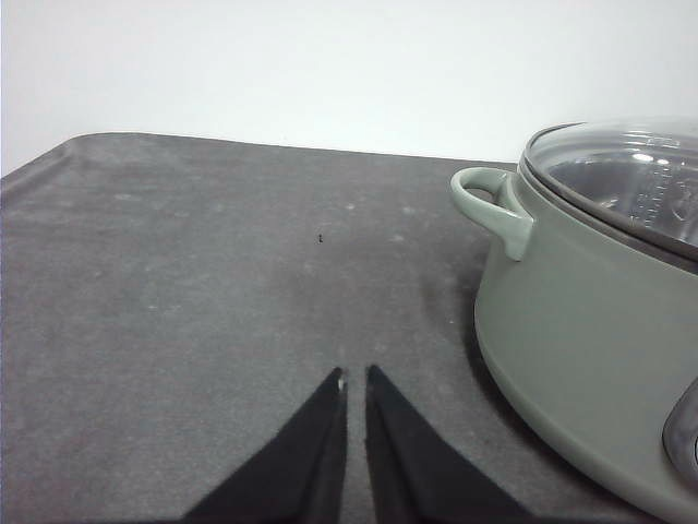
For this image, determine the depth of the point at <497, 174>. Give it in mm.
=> Approx. 308 millimetres
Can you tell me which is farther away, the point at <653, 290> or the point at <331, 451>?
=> The point at <653, 290>
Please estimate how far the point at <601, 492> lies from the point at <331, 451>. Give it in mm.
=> Approx. 226 millimetres
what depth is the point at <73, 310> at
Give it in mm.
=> Approx. 350 millimetres
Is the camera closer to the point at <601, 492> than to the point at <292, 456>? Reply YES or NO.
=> NO
